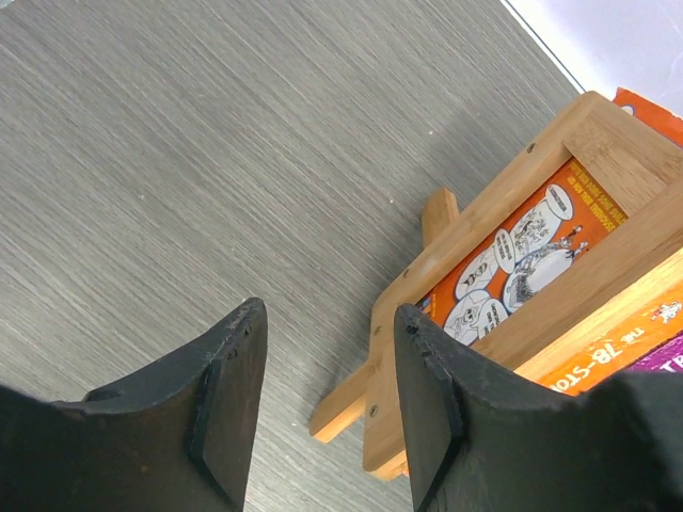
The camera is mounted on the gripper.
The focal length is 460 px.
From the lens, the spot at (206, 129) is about 33 cm away.
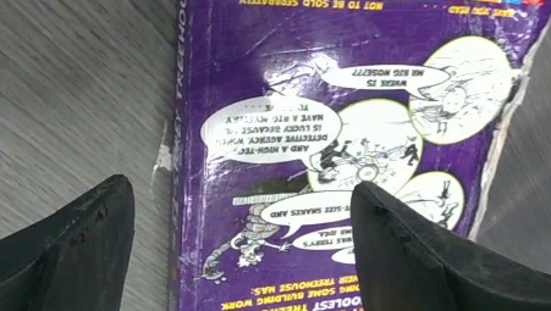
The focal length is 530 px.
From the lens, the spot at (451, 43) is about 19 cm away.
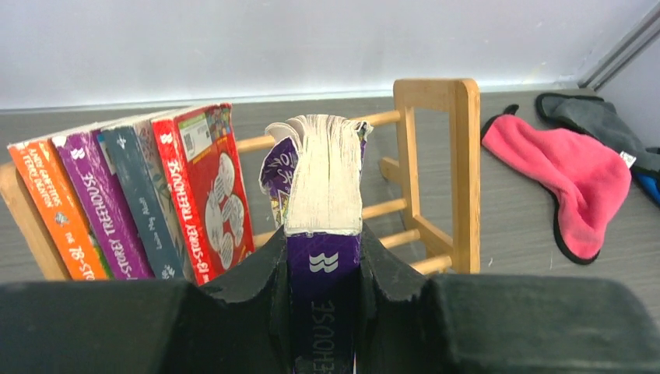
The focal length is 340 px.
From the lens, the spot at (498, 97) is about 61 cm away.
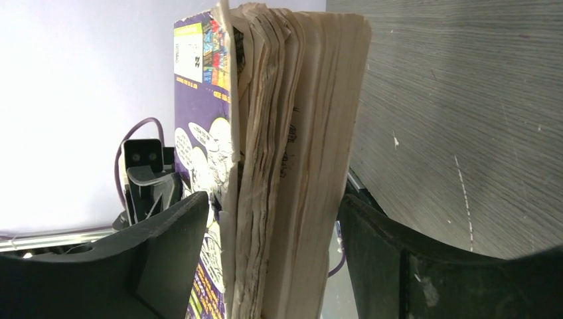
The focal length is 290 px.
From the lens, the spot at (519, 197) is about 19 cm away.
